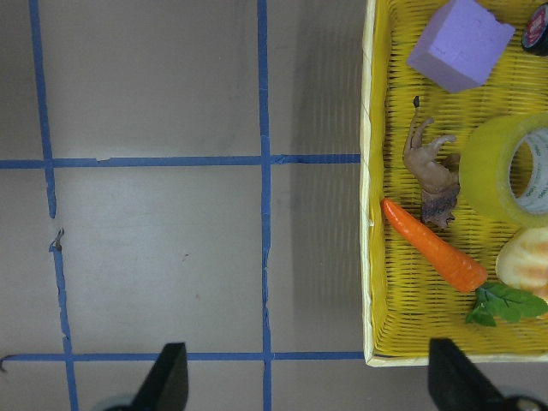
Query: Suppose the picture is shown in a mirror. Does the tape then appear on the left?
Result: Yes
Query: Poking the tape so it moves toward the image's vertical centre line: left or right side?
Result: Right
